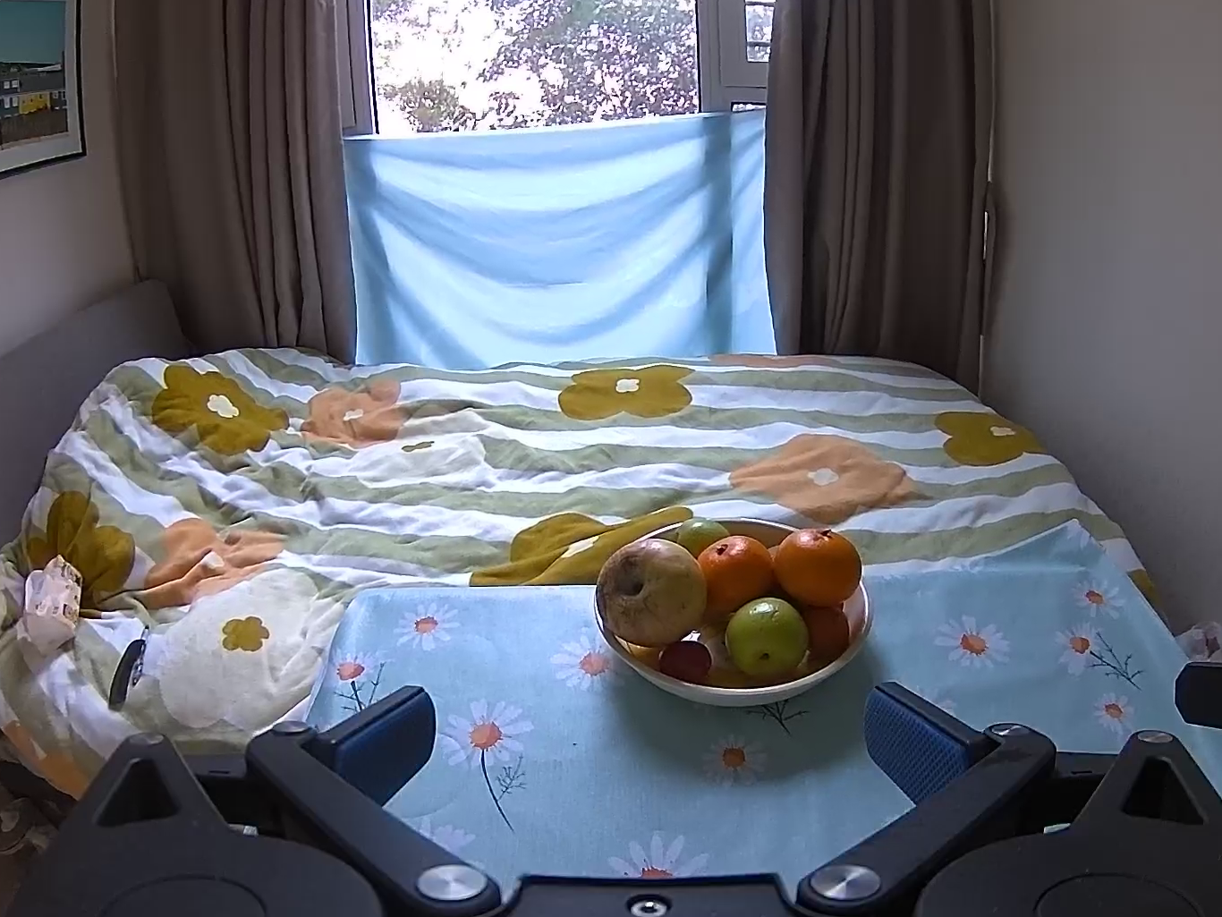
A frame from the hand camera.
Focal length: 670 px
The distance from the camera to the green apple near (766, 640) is 0.42 metres.
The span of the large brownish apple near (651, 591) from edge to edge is 0.07 metres.
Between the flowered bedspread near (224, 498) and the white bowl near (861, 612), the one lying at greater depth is the flowered bedspread.
